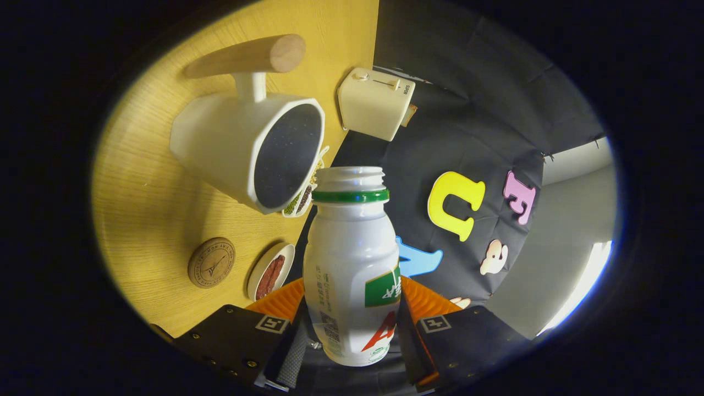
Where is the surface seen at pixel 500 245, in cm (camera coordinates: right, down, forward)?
(82.7, 26.1, 75.8)

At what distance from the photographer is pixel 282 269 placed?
42.9 cm

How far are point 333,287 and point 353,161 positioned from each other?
2.296 feet

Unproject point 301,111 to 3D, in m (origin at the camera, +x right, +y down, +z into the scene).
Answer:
(-0.038, -0.074, 0.105)

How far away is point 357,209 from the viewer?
8.2cm

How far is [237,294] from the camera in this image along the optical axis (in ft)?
0.889

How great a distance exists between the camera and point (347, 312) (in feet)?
0.260

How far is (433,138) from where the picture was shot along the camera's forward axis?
28.85 inches

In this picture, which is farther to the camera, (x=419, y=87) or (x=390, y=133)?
(x=419, y=87)

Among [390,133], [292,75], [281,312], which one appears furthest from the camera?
[390,133]

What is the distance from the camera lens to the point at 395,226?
2.445 ft

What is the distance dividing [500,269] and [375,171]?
1.203 meters

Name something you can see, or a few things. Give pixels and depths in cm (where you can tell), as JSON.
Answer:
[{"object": "round wooden coaster", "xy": [211, 262], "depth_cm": 17.2}, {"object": "white cup", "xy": [241, 149], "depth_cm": 7.1}, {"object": "cream toaster", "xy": [374, 103], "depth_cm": 34.3}, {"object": "wooden table", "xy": [149, 186]}, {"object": "white plastic bottle", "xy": [352, 258], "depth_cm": 7.9}]

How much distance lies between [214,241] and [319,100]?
0.335m

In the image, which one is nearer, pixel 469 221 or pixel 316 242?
pixel 316 242

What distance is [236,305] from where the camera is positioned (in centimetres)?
26.8

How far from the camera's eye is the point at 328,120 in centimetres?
39.3

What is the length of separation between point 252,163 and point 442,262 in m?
0.887
